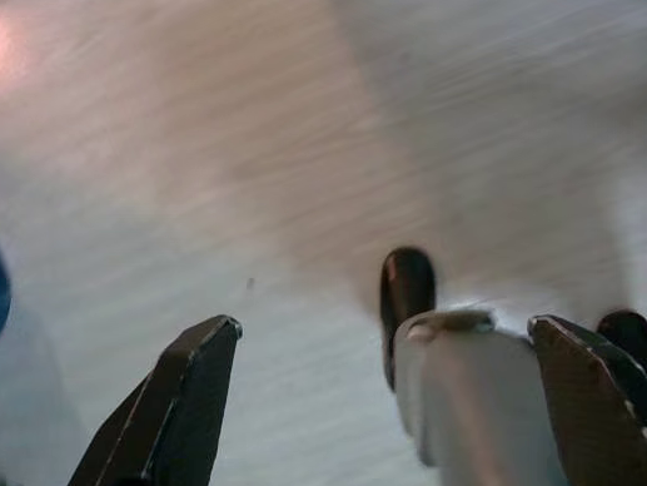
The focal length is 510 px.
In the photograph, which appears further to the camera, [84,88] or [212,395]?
[84,88]

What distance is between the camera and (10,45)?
592 millimetres

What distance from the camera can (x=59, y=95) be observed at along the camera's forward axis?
1.947 ft

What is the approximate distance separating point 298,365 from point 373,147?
10.75 inches

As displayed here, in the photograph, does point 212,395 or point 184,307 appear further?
point 184,307

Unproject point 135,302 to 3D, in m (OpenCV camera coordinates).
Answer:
(-0.225, 0.072, 0.620)

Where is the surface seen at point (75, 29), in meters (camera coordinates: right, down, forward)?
(-0.275, -0.238, 0.583)

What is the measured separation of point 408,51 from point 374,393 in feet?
1.311

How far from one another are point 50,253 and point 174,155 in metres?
0.197

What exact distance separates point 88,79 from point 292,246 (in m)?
0.297

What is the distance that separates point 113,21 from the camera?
1.893 feet

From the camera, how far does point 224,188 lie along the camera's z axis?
23.07 inches

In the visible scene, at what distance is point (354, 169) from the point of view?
0.571 metres

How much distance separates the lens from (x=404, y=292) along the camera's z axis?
0.579m

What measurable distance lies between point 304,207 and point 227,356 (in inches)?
18.75

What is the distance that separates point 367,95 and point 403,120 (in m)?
0.048

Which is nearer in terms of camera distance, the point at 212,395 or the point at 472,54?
the point at 212,395

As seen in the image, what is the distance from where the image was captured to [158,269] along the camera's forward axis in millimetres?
611

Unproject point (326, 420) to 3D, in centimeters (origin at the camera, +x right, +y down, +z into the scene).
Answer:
(0.4, 22.1, 62.7)

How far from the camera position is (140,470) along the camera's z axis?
6.7 cm

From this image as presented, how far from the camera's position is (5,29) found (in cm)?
58.8
